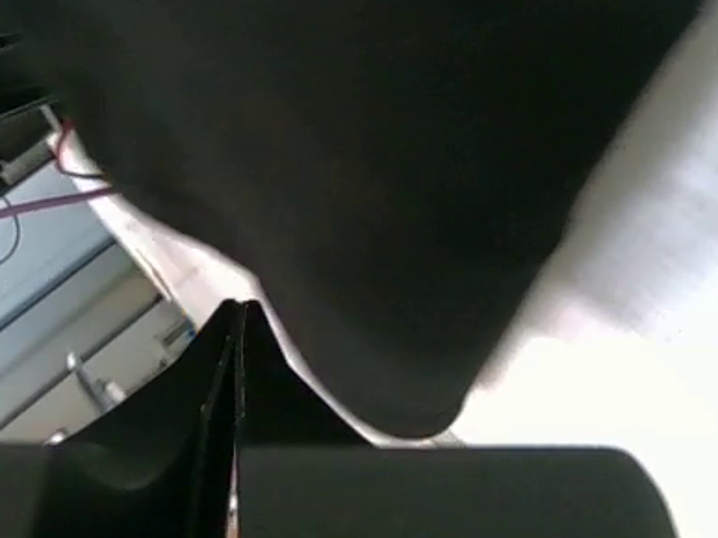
From the look of it, the surface at (x=670, y=151) is 4.1 inches from the camera.
A straight line from the surface at (x=670, y=151) to the surface at (x=642, y=23) would be 1.2 inches long.
The z-distance from the camera to the surface at (x=69, y=236) is 129.9 inches.
